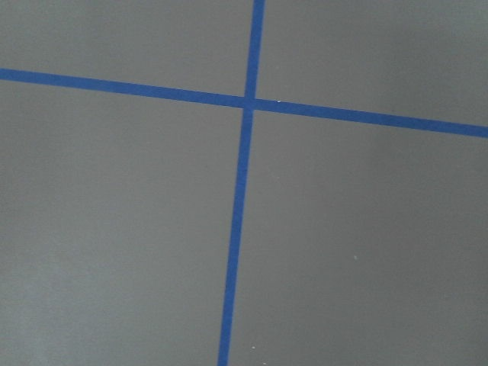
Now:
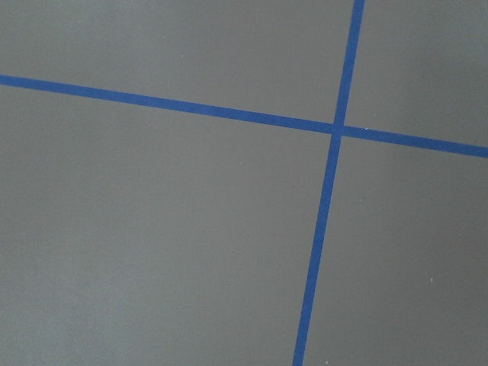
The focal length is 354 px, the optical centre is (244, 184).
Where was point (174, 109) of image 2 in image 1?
[71, 89]
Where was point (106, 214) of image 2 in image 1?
[6, 208]
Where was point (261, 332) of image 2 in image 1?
[184, 322]
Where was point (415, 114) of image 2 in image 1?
[328, 83]
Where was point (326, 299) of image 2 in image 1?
[249, 282]
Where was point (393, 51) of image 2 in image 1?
[301, 16]
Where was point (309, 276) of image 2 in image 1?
[229, 260]
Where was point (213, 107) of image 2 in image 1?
[113, 84]
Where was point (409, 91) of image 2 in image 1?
[320, 59]
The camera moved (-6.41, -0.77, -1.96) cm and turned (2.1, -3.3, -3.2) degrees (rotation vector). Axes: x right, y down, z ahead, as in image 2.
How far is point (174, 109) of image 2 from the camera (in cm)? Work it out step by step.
In image 1: (71, 89)
Lens distortion: small
Without the rotation = (71, 89) rotated by (-2.1, 3.3, 3.2) degrees = (102, 96)
Parallax in x = 102 - 174 = -72 px
Pixels from centre = 102 - 244 = -142 px
Depth = (focal length * move right - pixels from centre * move ahead) / parallax = (354 * (-6.41) - (-142) * (-1.96)) / (-72) = (-2269.14 - 278.32) / (-72) = -2547.46 / (-72) = 35.4 cm
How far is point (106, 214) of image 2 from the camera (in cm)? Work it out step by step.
In image 1: (6, 208)
Lens distortion: small
Without the rotation = (6, 208) rotated by (-2.1, 3.3, 3.2) degrees = (33, 208)
Parallax in x = 33 - 106 = -73 px
Pixels from centre = 33 - 244 = -211 px
Depth = (focal length * move right - pixels from centre * move ahead) / parallax = (354 * (-6.41) - (-211) * (-1.96)) / (-73) = (-2269.14 - 413.56) / (-73) = -2682.7 / (-73) = 36.7 cm
